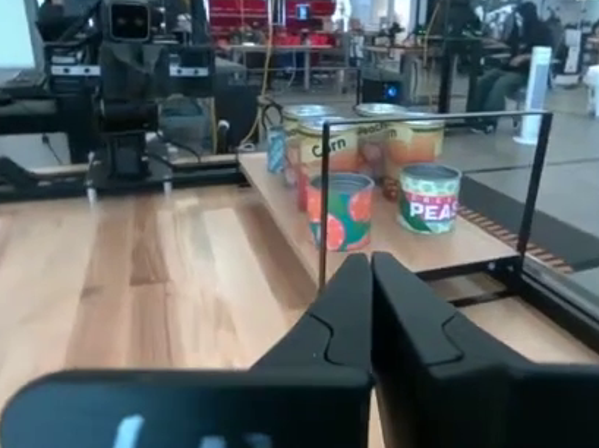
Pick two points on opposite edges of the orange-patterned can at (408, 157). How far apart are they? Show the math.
True size: about 6.2 cm
Opposite edges: (385, 156), (436, 160)
Size in pixels = sqrt((436 - 385)^2 + (160 - 156)^2) = 51 px
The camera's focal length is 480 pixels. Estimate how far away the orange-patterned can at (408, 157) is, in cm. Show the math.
Depth = focal length * true size / size in pixels = 480 * 6.2 / 51 = 58.4 cm
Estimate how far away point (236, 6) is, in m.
4.562
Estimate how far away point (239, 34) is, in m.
4.594
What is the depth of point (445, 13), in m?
4.613
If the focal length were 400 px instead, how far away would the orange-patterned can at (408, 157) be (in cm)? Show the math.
Depth = focal length * true size / size in pixels = 400 * 6.2 / 51 = 48.6 cm
